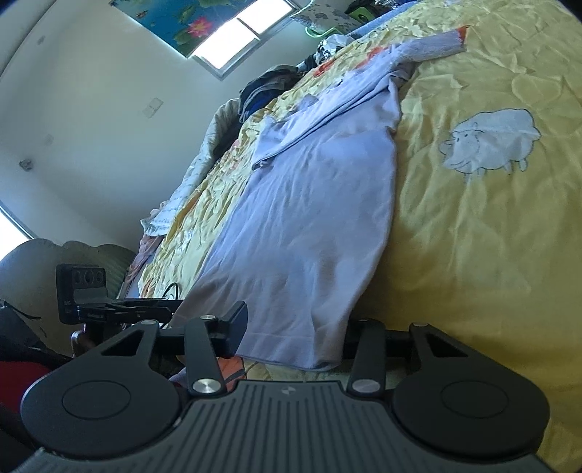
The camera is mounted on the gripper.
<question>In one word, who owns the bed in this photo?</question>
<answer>Unknown</answer>
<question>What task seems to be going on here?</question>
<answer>Handling or folding a garment</answer>
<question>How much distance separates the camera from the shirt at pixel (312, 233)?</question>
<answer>8.3 in</answer>
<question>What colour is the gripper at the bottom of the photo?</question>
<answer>The gripper is black.</answer>
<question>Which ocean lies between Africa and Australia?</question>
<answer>The Indian Ocean</answer>
